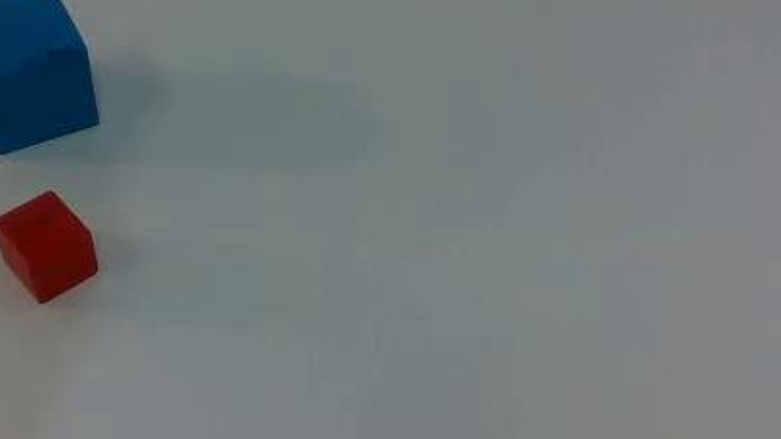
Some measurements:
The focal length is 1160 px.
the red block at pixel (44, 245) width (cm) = 3.6
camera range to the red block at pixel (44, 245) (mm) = 460
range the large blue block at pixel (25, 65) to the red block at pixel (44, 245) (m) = 0.084
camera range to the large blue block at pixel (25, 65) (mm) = 495
